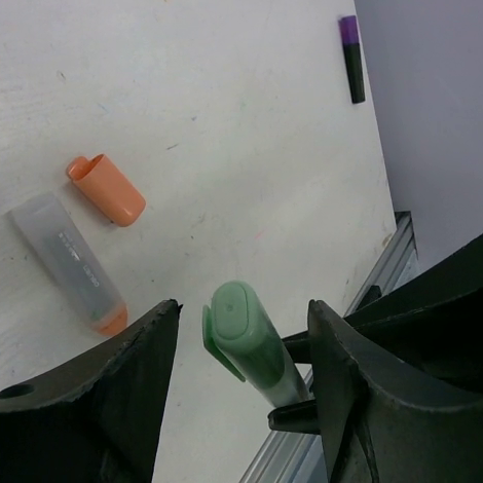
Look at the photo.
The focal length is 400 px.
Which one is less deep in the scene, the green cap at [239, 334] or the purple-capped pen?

the green cap

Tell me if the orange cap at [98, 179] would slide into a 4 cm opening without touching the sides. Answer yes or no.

yes

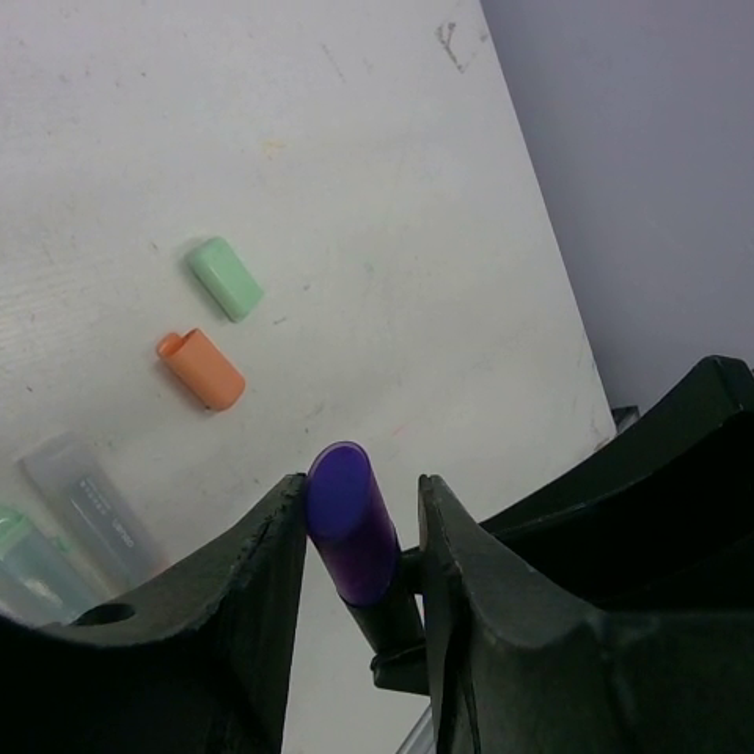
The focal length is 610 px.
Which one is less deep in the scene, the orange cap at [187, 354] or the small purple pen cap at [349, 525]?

the small purple pen cap

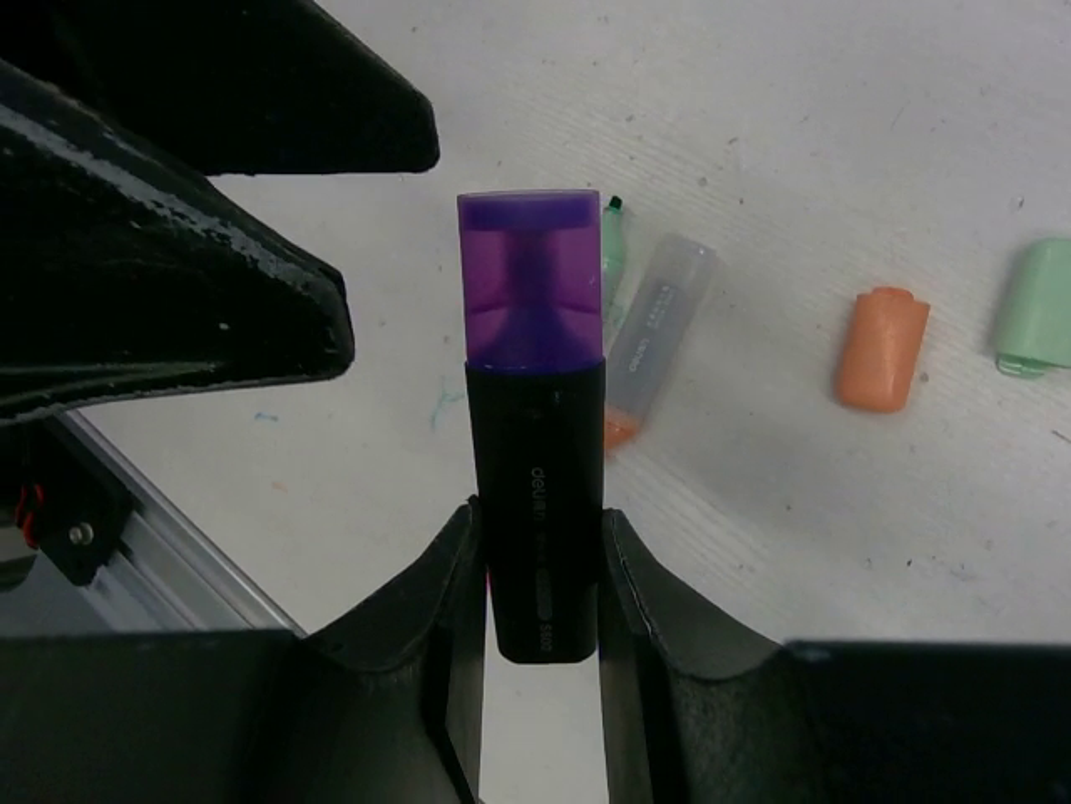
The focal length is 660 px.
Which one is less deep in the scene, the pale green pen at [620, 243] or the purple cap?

the purple cap

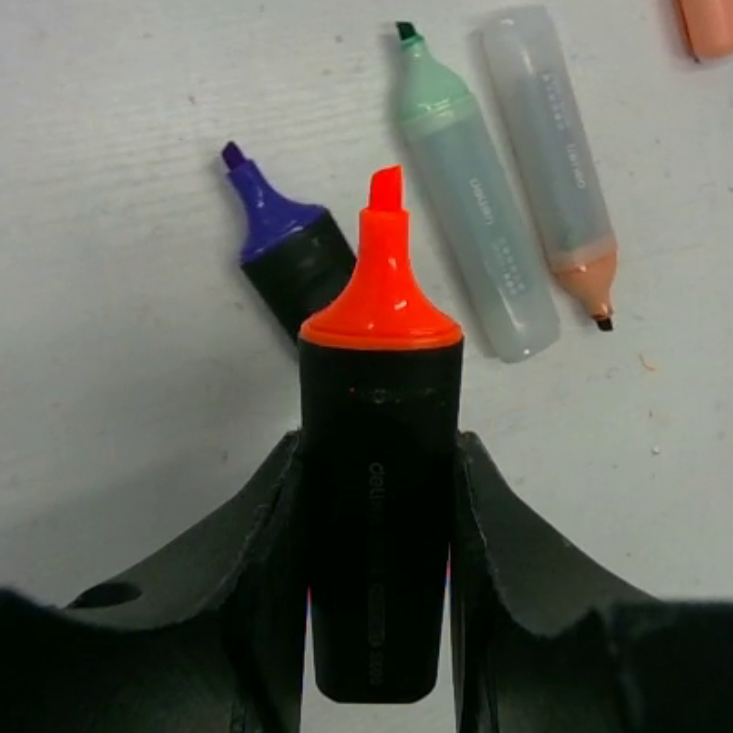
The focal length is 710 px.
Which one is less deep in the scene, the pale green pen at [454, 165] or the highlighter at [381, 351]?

the highlighter

